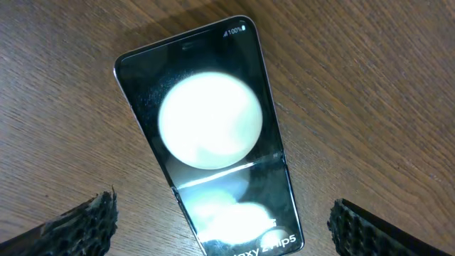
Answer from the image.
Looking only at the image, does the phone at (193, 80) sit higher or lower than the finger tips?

Higher.

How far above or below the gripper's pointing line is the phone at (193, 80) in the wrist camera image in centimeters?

Up 4.2 cm.

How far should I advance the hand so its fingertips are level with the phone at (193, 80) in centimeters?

4.6 cm.

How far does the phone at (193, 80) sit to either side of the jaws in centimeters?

Left 1.7 cm.

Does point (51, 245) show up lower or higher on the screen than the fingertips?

Lower.

